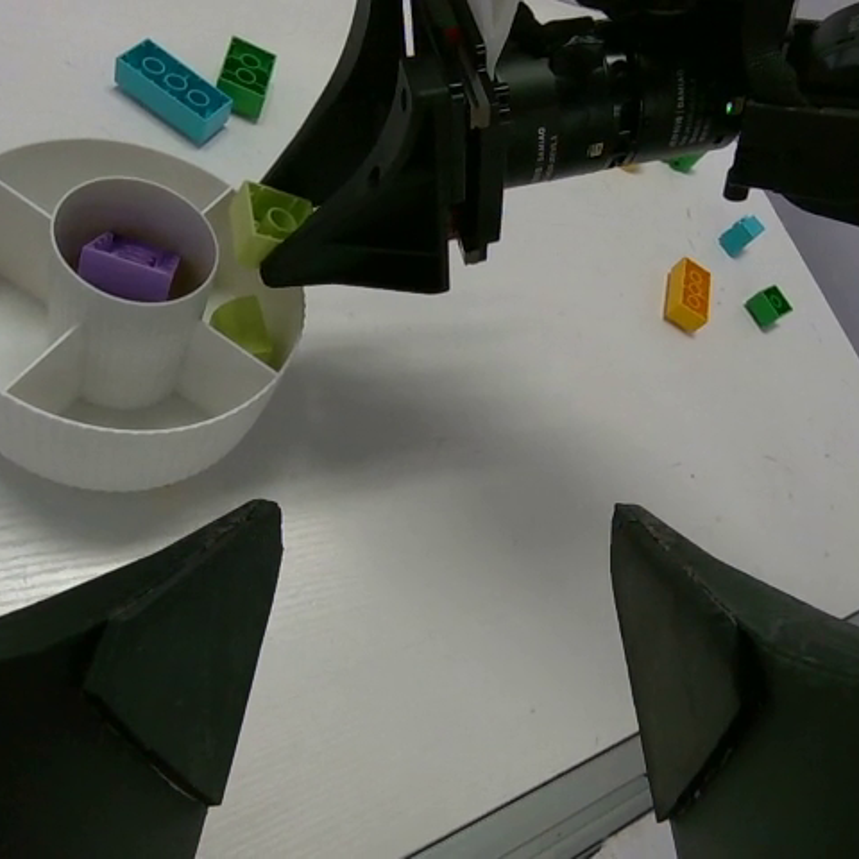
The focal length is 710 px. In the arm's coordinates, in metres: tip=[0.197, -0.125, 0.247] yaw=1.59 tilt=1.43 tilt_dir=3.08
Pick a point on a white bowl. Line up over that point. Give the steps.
White bowl: at (54, 371)
Where the gripper would land: (214, 693)
Error right in the image ~ -0.098 m
Error up in the image ~ 0.103 m
Image right, in the arm's axes = (cos(yaw), sin(yaw)) = (cos(1.59), sin(1.59)) = (-0.019, 1.000)
Image up, in the arm's axes = (-sin(yaw), cos(yaw)) = (-1.000, -0.019)
Move = error right * image right + error up * image up = -0.098 * (-0.019, 1.000) + 0.103 * (-1.000, -0.019) = (-0.101, -0.100) m
New position = tip + move = (0.197, -0.125) + (-0.101, -0.100) = (0.096, -0.225) m
Length of the move = sqrt((-0.101)**2 + (-0.100)**2) = 0.142 m
Lined up to begin with (within 0.02 m)? 0.142 >= 0.02, so no
